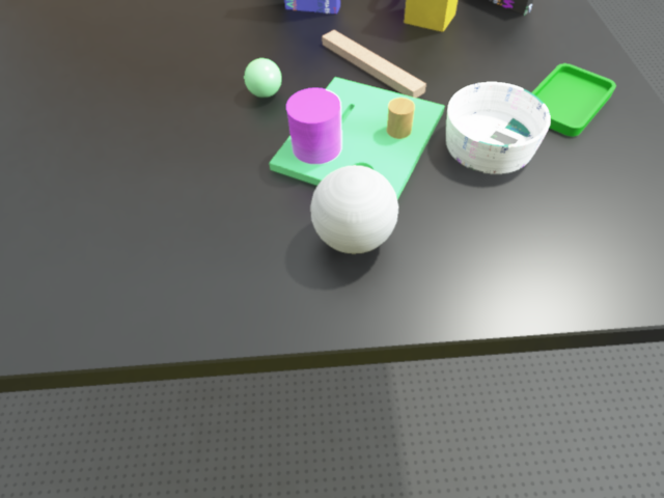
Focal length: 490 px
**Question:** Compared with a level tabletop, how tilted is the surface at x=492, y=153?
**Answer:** Around 86 degrees

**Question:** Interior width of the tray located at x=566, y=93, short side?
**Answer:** Around 0.058 m

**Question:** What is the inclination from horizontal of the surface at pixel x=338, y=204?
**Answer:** Around 38 degrees

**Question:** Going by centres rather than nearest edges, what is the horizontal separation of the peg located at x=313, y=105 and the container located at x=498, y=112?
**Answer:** Around 0.173 m

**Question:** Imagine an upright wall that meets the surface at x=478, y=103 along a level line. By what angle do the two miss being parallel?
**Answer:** Around 7 degrees

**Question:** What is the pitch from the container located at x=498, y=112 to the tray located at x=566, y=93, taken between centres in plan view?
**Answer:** Around 0.111 m

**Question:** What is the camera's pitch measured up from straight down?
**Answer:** Around 36 degrees

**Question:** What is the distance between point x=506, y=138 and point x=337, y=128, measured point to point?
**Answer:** Around 0.172 m

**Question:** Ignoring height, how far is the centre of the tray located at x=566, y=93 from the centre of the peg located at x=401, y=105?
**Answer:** Around 0.190 m

